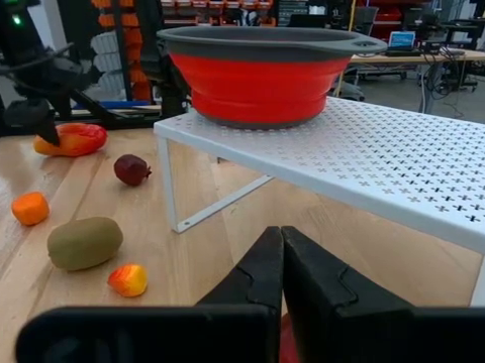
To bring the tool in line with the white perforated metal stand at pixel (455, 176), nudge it right.
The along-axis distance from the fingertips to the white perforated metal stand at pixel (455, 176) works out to 116 mm.
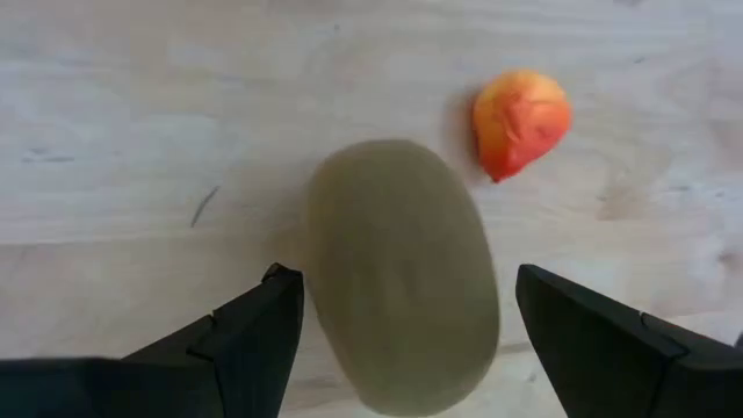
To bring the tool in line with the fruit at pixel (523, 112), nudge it right.
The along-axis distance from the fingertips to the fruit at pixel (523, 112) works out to 23 mm.
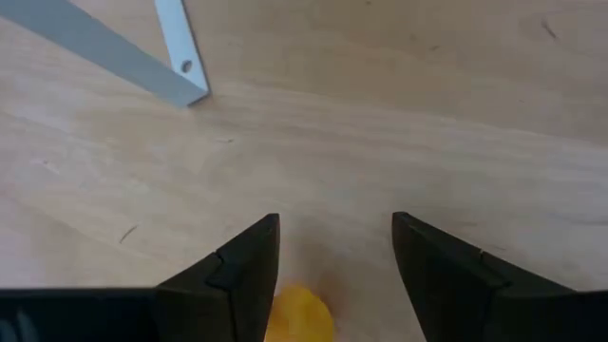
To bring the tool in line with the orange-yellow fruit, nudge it left.
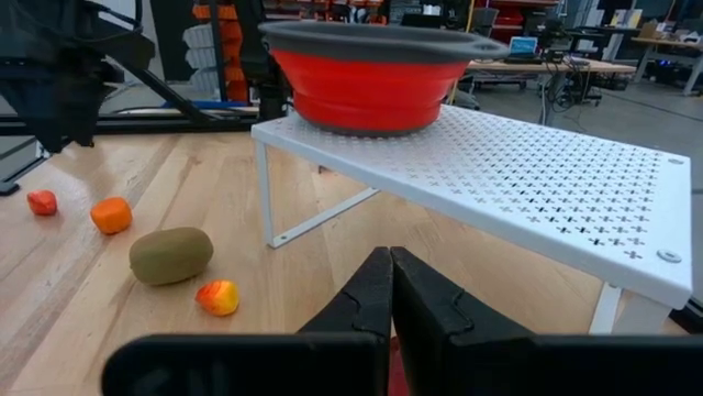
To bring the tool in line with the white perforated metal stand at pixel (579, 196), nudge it right.
